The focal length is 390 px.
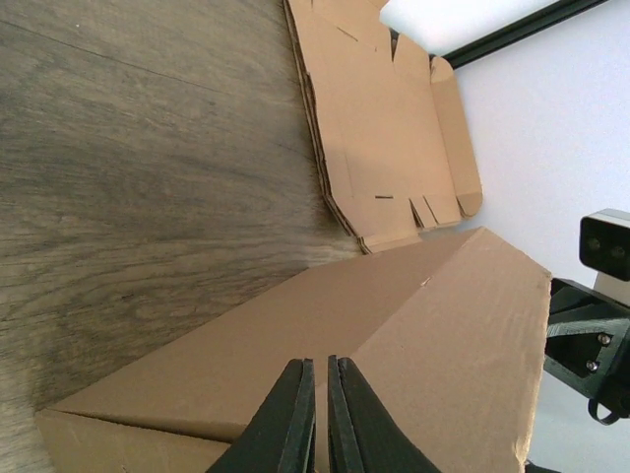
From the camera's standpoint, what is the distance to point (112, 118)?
0.273m

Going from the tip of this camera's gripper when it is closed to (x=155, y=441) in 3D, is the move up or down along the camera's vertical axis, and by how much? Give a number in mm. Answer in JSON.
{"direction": "down", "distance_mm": 33}

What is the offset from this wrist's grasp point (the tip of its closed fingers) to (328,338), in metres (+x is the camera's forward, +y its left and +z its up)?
(0.065, -0.003, -0.006)

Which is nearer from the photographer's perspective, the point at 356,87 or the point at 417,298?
the point at 417,298

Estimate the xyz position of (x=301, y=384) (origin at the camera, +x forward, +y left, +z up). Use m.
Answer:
(0.076, 0.003, -0.029)

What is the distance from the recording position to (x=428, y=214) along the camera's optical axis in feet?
2.249

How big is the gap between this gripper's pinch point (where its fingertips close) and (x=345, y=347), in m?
0.051

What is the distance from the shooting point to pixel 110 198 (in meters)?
0.261

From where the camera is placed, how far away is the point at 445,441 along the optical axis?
0.372 ft

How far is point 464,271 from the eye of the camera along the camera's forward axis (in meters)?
0.222

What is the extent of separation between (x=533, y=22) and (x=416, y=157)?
1.226ft

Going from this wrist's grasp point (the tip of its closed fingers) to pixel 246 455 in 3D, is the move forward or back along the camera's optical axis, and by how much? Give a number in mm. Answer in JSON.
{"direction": "back", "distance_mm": 42}

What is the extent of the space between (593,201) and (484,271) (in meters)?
0.658

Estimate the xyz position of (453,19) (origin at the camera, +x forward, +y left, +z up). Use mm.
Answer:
(736, -259, 425)

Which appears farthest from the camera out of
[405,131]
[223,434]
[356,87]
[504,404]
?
[405,131]

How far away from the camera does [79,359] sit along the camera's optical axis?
228mm

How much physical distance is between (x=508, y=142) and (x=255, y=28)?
24.20 inches

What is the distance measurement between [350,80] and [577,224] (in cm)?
53.0

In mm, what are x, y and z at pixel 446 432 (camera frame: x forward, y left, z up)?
(116, -39, -58)

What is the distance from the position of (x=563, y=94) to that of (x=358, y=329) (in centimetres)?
82.0

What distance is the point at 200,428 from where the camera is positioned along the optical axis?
0.116 meters

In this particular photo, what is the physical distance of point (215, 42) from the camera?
36.9cm

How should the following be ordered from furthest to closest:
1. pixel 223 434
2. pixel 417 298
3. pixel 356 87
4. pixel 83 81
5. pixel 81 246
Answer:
pixel 356 87
pixel 83 81
pixel 81 246
pixel 417 298
pixel 223 434

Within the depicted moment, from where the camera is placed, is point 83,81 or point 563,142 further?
point 563,142

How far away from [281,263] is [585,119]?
2.293 feet

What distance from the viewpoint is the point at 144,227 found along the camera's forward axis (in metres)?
0.277

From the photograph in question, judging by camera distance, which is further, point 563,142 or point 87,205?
point 563,142
